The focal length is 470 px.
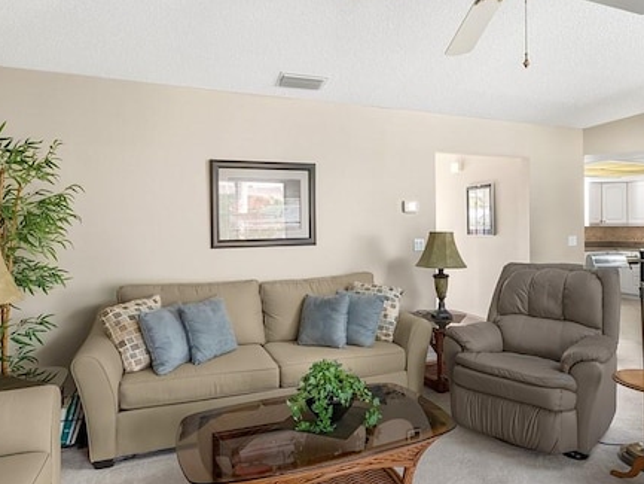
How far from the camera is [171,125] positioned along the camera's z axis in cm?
384

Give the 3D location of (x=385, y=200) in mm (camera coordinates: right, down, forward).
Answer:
(636, -410, 4550)

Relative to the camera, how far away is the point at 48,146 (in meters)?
3.57

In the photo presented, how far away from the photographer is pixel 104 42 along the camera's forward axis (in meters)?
3.06

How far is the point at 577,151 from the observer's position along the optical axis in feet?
17.6

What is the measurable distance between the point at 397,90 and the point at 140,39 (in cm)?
203

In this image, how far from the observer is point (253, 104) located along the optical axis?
4065 millimetres

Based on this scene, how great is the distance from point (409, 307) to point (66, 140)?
3.25 m

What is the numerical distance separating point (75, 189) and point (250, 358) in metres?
1.80

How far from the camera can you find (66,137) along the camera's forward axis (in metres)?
3.60

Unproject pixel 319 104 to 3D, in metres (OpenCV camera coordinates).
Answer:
(-0.02, -1.25, 4.28)

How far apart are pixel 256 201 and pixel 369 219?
1099 mm

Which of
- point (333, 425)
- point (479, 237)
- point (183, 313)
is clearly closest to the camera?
point (333, 425)

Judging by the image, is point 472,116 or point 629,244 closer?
point 472,116

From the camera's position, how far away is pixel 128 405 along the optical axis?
2.88 meters

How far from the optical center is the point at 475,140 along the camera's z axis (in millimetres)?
4892

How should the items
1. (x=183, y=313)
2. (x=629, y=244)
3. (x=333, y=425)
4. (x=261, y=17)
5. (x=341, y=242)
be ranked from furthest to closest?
(x=629, y=244)
(x=341, y=242)
(x=183, y=313)
(x=261, y=17)
(x=333, y=425)

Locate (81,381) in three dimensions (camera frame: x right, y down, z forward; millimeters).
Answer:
(-1344, 784, 2781)

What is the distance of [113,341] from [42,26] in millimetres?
1921

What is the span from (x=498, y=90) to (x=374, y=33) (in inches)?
62.7

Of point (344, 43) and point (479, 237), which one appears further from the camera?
point (479, 237)

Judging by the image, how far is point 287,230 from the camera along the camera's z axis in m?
4.20

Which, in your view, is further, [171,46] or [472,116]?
[472,116]
